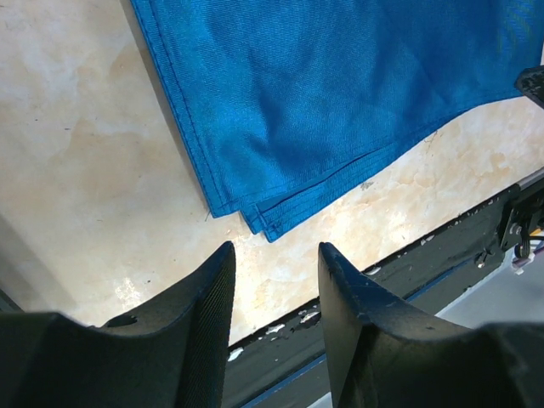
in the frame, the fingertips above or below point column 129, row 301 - Above.
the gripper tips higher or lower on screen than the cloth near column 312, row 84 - Lower.
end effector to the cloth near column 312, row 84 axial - 3.2 inches.
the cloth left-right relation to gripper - Right.
